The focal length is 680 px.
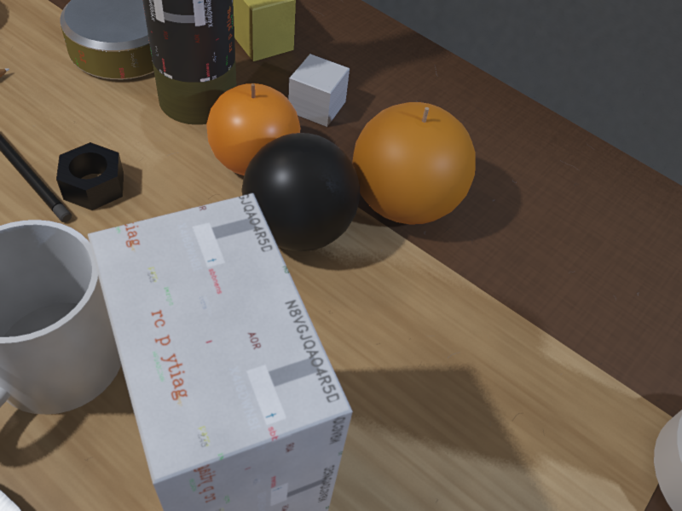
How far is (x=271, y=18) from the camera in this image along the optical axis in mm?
542

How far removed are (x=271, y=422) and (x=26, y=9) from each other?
511mm

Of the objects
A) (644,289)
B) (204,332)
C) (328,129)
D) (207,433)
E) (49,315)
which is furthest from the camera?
(328,129)

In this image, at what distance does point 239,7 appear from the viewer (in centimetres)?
54.7

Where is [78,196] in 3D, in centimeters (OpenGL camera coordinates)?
(-17.3, 3.9, -44.8)

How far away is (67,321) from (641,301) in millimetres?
353

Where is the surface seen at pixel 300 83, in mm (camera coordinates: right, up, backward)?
(-30, 128, -505)

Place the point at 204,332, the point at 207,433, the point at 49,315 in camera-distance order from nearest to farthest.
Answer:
the point at 207,433 → the point at 204,332 → the point at 49,315

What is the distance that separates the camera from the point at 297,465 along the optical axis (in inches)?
9.42

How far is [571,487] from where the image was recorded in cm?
37.1

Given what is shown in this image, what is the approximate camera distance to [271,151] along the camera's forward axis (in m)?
0.407

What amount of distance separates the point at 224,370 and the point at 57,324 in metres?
0.131

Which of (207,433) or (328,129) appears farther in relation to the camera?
(328,129)

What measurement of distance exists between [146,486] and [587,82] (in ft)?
6.506

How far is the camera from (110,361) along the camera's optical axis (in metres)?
0.372

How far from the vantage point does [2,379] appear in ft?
1.113

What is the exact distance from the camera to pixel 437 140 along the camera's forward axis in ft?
1.378

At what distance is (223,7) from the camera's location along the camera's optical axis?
451mm

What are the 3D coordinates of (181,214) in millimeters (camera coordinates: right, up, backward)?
(-61, 16, -261)

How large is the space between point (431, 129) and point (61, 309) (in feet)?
0.815

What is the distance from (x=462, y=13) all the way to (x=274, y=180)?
1986 mm

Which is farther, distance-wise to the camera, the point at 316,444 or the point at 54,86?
the point at 54,86
